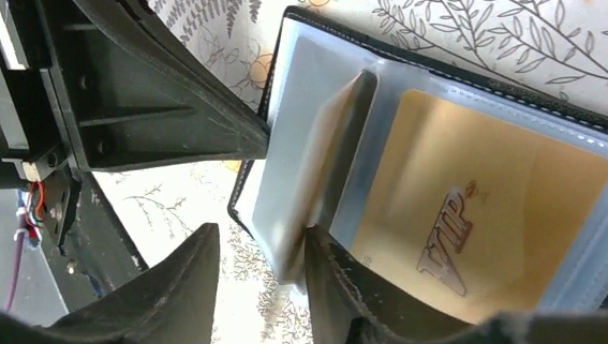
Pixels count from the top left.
Operator: Which of these two is further from the camera: the spot at (48,128), the spot at (78,194)? Answer in a sentence.
Robot: Of the spot at (48,128) and the spot at (78,194), the camera is farther from the spot at (78,194).
Operator: Given 12 centimetres, is the spot at (280,145) nearer the camera than that?
Robot: No.
Operator: Could you estimate how far the spot at (76,72) is from the camera? Round it. Answer in a sentence.
Robot: The distance between the lens and the spot at (76,72) is 18 centimetres.
Operator: How far away from the viewer does the spot at (149,121) sit? Round it. Answer in a sentence.
Robot: From the viewpoint of this photo, the spot at (149,121) is 20 centimetres away.
Operator: What's the depth of the spot at (527,298) in this frame? Round it. Answer in a sentence.
Robot: Looking through the camera, the spot at (527,298) is about 13 centimetres away.
